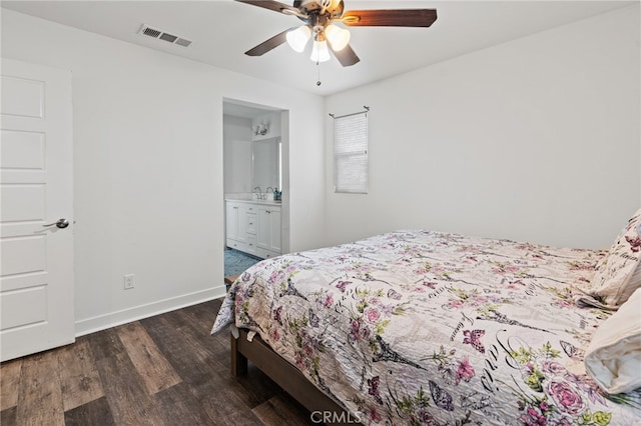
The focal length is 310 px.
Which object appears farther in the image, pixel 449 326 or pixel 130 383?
pixel 130 383

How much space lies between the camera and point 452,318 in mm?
1095

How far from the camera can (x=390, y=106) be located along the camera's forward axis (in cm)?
370

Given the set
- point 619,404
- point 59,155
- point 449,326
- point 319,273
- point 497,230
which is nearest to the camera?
point 619,404

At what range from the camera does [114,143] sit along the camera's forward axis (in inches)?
107

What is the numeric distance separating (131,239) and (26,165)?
3.07 feet

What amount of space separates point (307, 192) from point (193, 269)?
5.98ft

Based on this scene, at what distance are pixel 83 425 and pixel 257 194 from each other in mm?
4610

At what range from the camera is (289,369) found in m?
1.55

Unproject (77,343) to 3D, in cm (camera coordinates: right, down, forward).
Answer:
(-190, 102, 242)

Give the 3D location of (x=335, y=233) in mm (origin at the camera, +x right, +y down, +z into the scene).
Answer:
(210, 296, 4461)

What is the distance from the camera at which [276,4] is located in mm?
1700

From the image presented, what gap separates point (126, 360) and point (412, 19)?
287 cm

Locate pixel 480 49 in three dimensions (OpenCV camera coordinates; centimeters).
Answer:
(151, -155, 292)

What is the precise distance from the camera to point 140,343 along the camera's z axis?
242cm

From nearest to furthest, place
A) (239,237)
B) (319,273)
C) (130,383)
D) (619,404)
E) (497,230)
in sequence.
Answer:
(619,404), (319,273), (130,383), (497,230), (239,237)

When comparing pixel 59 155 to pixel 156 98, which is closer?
pixel 59 155

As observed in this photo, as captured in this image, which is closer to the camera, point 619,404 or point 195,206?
point 619,404

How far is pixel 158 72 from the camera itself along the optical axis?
115 inches

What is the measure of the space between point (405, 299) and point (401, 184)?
2549 mm

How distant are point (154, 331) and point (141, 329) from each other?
14 centimetres

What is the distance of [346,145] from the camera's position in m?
4.25

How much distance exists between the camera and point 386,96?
3.73m
